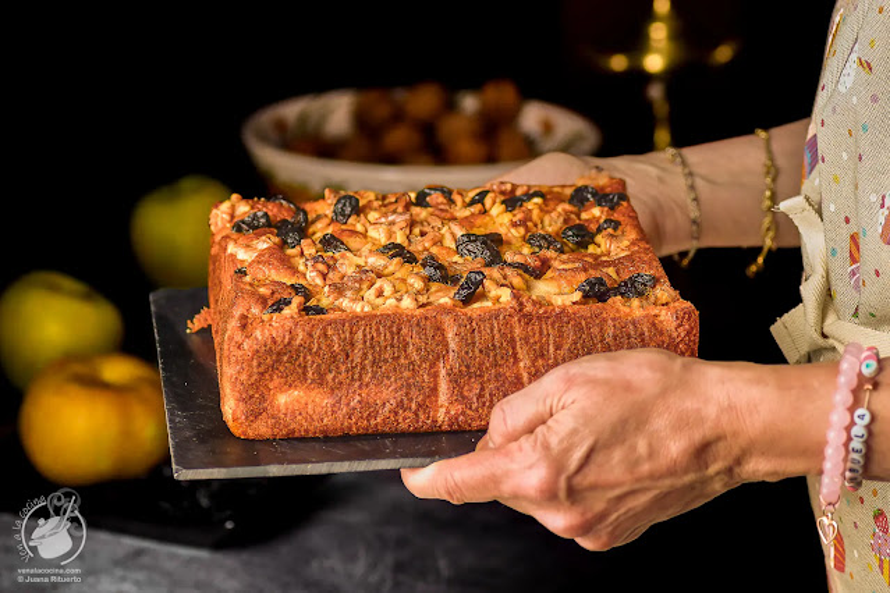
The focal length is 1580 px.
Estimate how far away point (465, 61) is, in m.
1.37
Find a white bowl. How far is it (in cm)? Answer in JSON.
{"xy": [392, 176], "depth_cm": 110.1}
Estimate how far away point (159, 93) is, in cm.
121.8
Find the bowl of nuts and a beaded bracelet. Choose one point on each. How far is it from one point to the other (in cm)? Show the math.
Bowl of nuts: at (406, 138), depth: about 119.4 cm
Beaded bracelet: at (837, 440), depth: about 71.2 cm
Offset across the image: about 27.7 cm
Depth offset = 119.4 - 71.2 = 48.2 cm
Distance = sqrt(offset across the image^2 + depth offset^2) = sqrt(27.7^2 + 48.2^2) = 55.6 cm
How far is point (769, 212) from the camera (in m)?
0.95
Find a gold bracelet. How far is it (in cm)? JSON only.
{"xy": [766, 208], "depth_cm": 95.1}
